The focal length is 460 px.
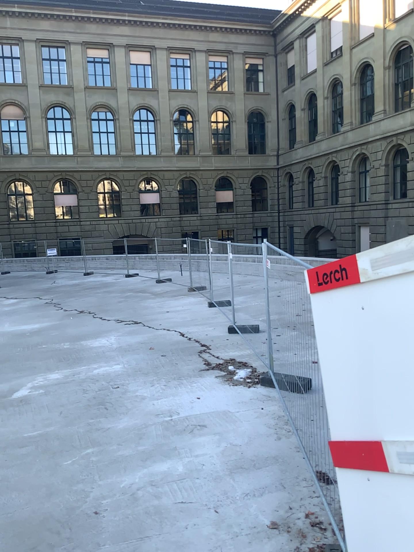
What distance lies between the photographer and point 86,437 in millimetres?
4883

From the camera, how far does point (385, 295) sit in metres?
2.18

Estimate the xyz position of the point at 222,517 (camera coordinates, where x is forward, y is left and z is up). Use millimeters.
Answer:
(3621, -127, -1965)

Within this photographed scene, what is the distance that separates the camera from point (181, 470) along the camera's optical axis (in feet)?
14.0

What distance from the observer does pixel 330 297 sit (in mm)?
2588

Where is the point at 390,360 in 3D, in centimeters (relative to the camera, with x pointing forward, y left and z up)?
(217, -88, -43)

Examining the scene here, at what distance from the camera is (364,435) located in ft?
7.76

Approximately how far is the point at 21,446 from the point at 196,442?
5.94 feet

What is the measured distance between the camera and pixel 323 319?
268 cm

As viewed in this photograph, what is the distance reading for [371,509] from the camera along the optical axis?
7.74 feet

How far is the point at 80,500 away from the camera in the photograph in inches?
153

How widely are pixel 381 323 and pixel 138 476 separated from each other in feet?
9.69

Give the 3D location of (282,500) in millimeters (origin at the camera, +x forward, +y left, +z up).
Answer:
(3799, -636, -1918)

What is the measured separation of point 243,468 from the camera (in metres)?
4.27
